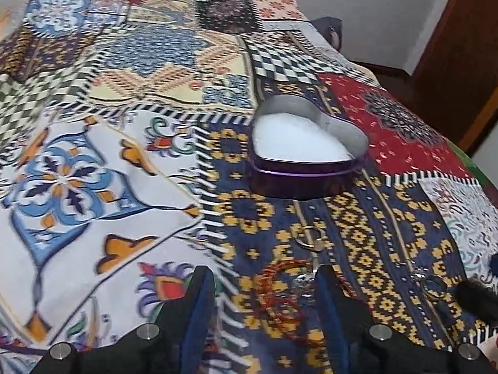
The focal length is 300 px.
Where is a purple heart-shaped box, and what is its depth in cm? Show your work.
Pixel: (282, 179)
Edge pixels: (248, 142), (365, 155)
Size in the image = √((365 - 248)² + (155 - 142)²) = 118 px
Physical size ≈ 8.7 cm
Depth = focal length · physical size / size in the image = 300 · 8.7 / 118 = 22.1 cm
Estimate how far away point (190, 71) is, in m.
0.288
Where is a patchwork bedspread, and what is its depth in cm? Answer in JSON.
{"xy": [95, 172], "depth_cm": 17.3}
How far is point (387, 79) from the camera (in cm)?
184.0
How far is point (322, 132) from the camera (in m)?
0.240
